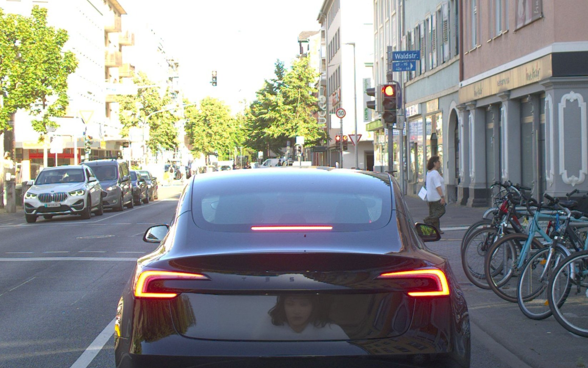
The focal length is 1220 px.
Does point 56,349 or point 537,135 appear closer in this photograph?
point 56,349

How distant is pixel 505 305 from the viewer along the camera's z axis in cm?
1246

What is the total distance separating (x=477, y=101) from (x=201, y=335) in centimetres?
3331

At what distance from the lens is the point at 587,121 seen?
27014 millimetres

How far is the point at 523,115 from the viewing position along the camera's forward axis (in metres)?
32.3

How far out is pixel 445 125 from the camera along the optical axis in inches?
1830

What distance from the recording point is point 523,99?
32.3 m

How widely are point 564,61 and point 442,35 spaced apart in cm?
1929

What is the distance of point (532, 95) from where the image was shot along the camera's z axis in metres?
30.8

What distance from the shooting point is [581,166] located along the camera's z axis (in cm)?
2707

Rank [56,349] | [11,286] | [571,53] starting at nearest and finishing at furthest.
1. [56,349]
2. [11,286]
3. [571,53]

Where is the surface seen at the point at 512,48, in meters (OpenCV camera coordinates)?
(5.95, -3.65, 33.25)

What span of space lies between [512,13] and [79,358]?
26.5 metres

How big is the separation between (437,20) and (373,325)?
43.1 m

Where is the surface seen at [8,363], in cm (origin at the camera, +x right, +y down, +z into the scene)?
(-217, 135, 931)

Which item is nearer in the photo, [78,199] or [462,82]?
[78,199]

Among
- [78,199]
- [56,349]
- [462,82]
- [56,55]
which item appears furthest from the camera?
[56,55]

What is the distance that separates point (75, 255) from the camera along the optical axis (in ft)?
65.0

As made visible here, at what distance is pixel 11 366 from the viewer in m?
9.08

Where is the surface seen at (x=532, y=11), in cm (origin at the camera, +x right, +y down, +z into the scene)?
(593, -426, 3046)

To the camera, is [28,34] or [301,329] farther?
[28,34]

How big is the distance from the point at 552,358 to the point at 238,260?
4.22 m

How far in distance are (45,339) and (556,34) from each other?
66.2 ft
